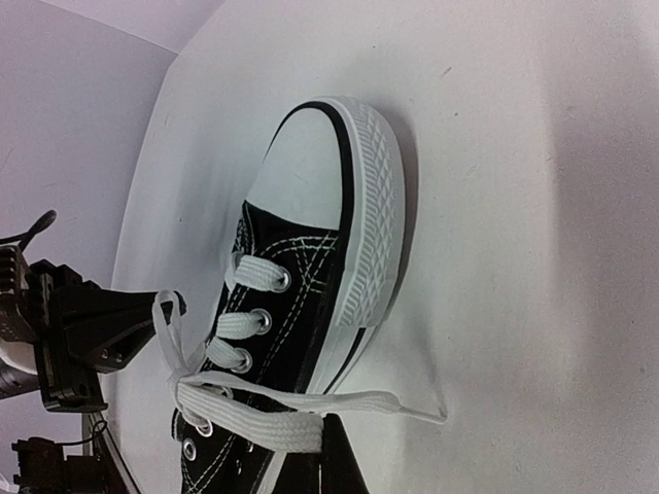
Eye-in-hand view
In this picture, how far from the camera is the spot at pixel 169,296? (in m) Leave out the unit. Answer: 0.207
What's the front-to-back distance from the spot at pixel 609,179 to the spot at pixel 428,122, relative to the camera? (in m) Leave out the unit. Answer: 0.056
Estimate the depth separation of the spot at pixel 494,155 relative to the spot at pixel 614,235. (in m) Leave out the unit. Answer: 0.035
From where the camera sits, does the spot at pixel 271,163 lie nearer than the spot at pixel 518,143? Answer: no
